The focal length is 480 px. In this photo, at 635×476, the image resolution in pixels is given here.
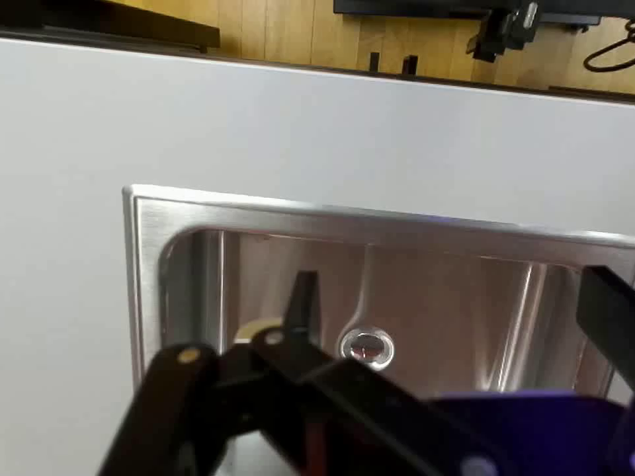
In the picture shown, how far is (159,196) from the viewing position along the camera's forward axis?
0.454m

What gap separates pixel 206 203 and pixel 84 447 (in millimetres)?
330

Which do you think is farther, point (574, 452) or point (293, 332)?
point (293, 332)

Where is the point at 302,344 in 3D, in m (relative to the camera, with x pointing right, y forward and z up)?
(-0.003, 0.111, -0.024)

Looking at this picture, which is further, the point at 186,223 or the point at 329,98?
the point at 186,223

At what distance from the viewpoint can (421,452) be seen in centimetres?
7.2

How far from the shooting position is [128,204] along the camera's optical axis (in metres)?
0.464

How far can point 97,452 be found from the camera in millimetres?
567

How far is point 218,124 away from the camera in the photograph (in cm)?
43.1

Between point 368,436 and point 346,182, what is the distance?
36.5cm

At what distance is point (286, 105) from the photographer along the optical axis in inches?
16.48

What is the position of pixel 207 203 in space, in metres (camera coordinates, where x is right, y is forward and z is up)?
(-0.100, 0.452, 0.032)

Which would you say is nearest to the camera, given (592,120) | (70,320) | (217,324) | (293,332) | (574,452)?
(574,452)

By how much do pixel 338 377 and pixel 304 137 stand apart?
35.2 cm

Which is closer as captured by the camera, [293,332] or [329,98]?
[293,332]

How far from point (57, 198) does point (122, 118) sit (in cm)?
10.3

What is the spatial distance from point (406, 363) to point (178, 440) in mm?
552

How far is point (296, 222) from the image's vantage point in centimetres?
44.8

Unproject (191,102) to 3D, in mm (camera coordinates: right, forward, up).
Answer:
(-108, 428, 118)

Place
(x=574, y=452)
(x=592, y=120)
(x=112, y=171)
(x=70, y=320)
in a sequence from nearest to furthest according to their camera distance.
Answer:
(x=574, y=452) < (x=592, y=120) < (x=112, y=171) < (x=70, y=320)

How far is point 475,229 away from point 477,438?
37.9 cm

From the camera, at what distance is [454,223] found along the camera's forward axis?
0.433 meters

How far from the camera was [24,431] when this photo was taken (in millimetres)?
569
